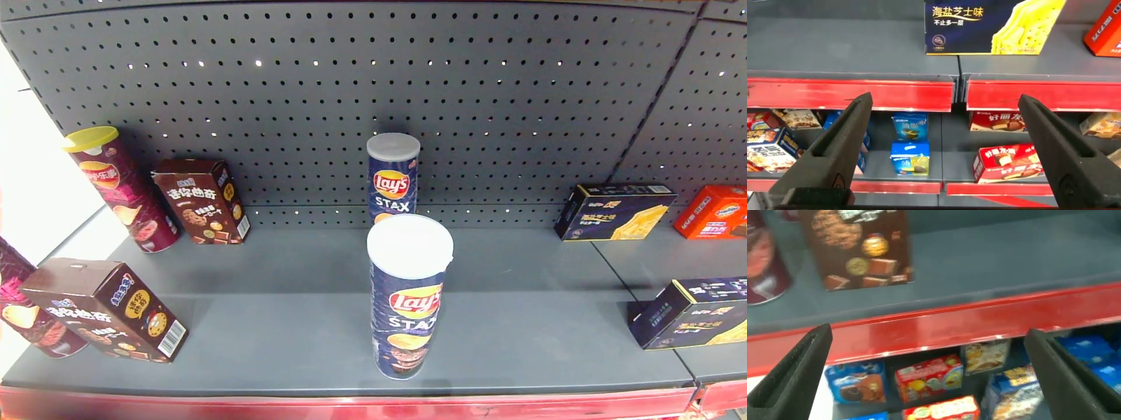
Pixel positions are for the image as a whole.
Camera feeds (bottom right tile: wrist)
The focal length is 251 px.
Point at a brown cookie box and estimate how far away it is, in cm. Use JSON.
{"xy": [858, 247], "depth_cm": 21.7}
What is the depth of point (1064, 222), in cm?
32.5
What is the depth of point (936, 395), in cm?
60.4
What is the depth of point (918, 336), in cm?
24.1
